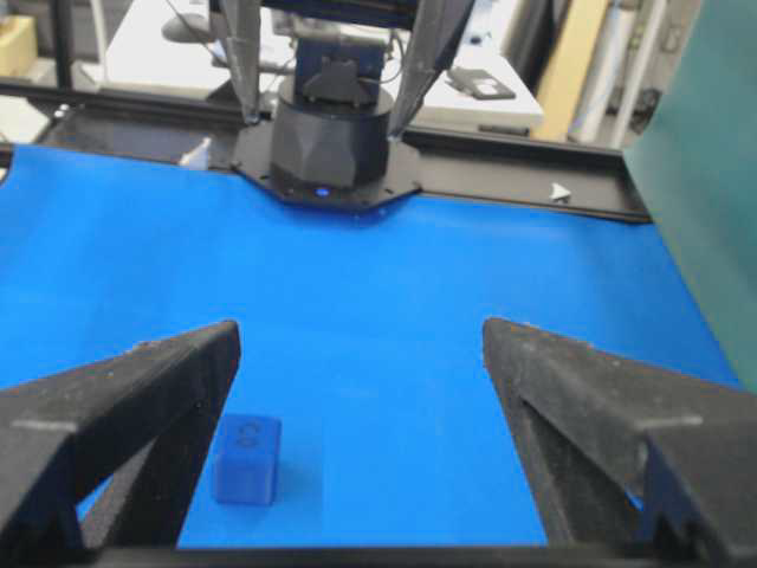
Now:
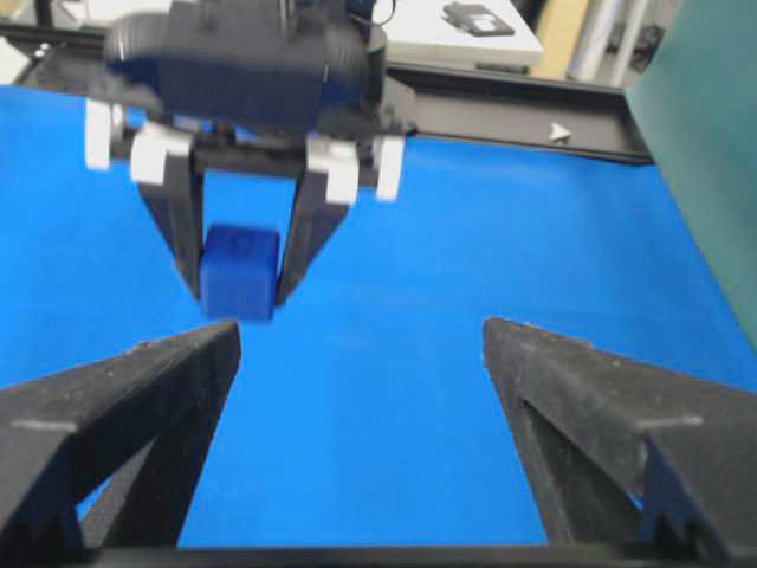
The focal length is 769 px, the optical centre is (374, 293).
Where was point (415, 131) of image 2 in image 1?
[421, 190]
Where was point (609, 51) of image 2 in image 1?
[609, 113]
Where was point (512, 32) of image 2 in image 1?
[513, 96]
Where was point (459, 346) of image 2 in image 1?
[463, 398]
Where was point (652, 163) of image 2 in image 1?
[650, 222]
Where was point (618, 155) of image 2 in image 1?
[617, 214]
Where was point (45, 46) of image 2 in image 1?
[64, 107]
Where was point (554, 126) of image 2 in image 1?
[554, 185]
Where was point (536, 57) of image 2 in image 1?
[536, 120]
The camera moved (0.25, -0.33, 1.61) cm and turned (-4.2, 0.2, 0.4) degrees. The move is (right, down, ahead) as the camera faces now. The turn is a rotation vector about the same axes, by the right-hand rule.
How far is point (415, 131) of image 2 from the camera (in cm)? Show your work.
In image 1: (421, 190)
Lens distortion: small
Without the rotation = (421, 190) rotated by (4.2, -0.2, -0.4) degrees = (418, 132)
Shift in x = 418 − 415 = 3 px, too small to triangulate
Depth ≈ 76.7 cm
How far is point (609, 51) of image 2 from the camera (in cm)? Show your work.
In image 1: (609, 113)
Lens distortion: small
Without the rotation = (609, 113) rotated by (4.2, -0.2, -0.4) degrees = (609, 51)
Shift in x = 609 − 609 = 0 px, too small to triangulate
Depth ≈ 257.2 cm
